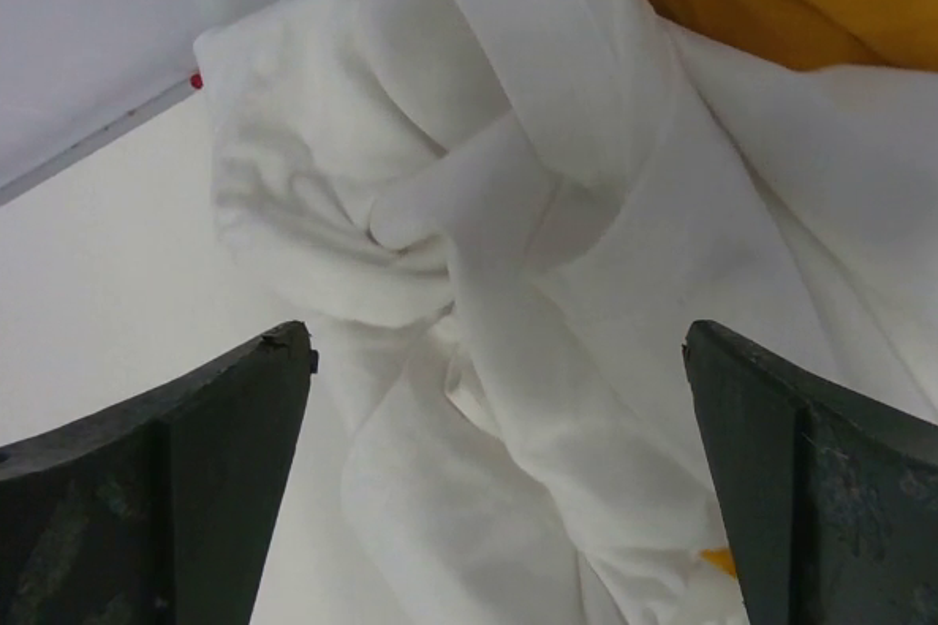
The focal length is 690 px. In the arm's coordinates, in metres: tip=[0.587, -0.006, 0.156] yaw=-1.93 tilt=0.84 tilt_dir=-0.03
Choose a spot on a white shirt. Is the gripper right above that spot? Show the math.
White shirt: at (774, 263)
Where the gripper would land: (630, 260)
Offset right in the image ~ 0.057 m
Offset up in the image ~ 0.014 m
Image right, in the arm's axes = (cos(yaw), sin(yaw)) = (cos(-1.93), sin(-1.93)) = (-0.352, -0.936)
Image up, in the arm's axes = (-sin(yaw), cos(yaw)) = (0.936, -0.352)
Move = offset right * image right + offset up * image up = 0.057 * (-0.352, -0.936) + 0.014 * (0.936, -0.352) = (-0.007, -0.058) m
New position = tip + move = (0.587, -0.006) + (-0.007, -0.058) = (0.580, -0.064) m
Length of the move = sqrt((-0.007)**2 + (-0.058)**2) = 0.058 m
Lined up (within 0.02 m)? 0.058 >= 0.02, so no
